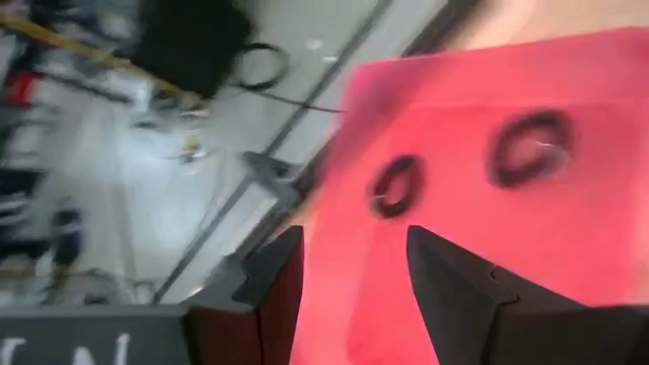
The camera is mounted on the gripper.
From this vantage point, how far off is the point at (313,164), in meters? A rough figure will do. Its depth is about 0.34m.
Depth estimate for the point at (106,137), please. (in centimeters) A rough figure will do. Depth: 342cm.
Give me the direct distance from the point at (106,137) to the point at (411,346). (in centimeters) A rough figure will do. 401cm or so.
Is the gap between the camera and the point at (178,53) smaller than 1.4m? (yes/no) No.
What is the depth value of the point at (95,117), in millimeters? It's roughly 3678mm from the lens.
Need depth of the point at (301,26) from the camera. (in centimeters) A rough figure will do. It's about 178cm away.
